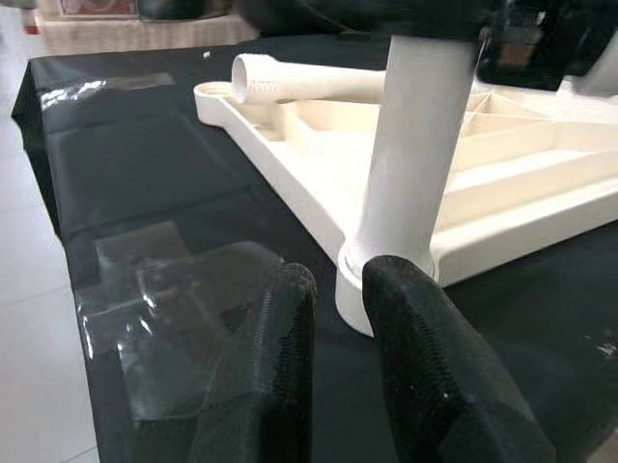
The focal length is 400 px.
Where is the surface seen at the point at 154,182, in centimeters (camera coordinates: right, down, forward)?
(-13.4, -3.7, 32.5)

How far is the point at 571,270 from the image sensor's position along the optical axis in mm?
264

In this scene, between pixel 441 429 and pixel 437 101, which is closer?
pixel 441 429

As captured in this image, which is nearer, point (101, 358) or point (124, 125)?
point (101, 358)

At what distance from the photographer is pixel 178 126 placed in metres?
0.417

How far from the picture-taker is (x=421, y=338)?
0.069m

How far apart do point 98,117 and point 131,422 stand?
36.3 cm

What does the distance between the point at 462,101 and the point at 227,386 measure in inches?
4.95

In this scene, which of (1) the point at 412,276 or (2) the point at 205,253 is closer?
(1) the point at 412,276

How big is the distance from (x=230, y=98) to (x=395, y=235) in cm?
29.3

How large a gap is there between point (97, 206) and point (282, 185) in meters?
0.138

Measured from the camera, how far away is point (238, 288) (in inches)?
9.21

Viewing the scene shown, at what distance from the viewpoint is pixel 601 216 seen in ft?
0.976

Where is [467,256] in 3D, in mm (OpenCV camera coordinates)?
(89, 17, 232)

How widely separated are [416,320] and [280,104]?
0.347 metres

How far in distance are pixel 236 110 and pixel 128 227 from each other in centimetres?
15.2

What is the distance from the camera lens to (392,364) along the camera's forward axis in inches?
3.05

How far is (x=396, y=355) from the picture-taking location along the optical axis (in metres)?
0.076

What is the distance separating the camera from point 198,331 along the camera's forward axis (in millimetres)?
209

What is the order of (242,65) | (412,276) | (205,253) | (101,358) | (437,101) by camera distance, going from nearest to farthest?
(412,276)
(437,101)
(101,358)
(205,253)
(242,65)

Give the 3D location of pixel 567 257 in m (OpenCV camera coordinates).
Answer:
(0.174, 0.021, 0.274)

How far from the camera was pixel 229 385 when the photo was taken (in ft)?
0.202

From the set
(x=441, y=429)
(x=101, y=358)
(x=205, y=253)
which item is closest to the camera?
(x=441, y=429)
